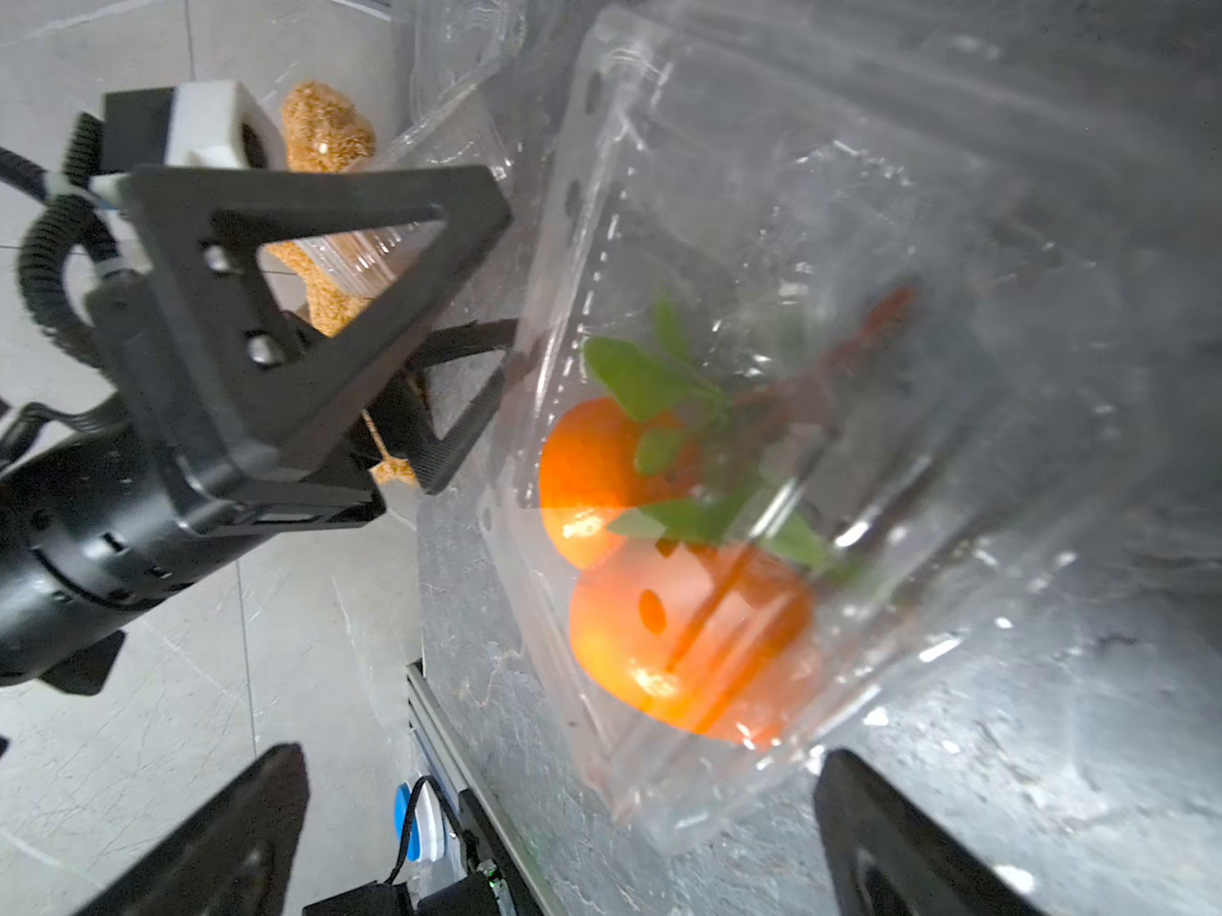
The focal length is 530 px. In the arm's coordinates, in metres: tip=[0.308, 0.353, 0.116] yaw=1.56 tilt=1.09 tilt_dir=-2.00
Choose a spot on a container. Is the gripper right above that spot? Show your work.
Container: pixel (926, 272)
Going straight down, the gripper lands at: (889, 654)
Offset right in the image ≈ 0.005 m
Offset up in the image ≈ 0.093 m
Image right, in the arm's axes = (cos(yaw), sin(yaw)) = (cos(1.56), sin(1.56)) = (0.011, 1.000)
Image up, in the arm's axes = (-sin(yaw), cos(yaw)) = (-1.000, 0.011)
Move = offset right × image right + offset up × image up = 0.005 × (0.011, 1.000) + 0.093 × (-1.000, 0.011) = (-0.093, 0.006) m
Goal = tip + move = (0.308, 0.353) + (-0.093, 0.006) = (0.215, 0.359) m
Distance to move = √((-0.093)² + 0.006²) = 0.093 m
Lined up (within 0.02 m)? 0.093 ≥ 0.02, so no
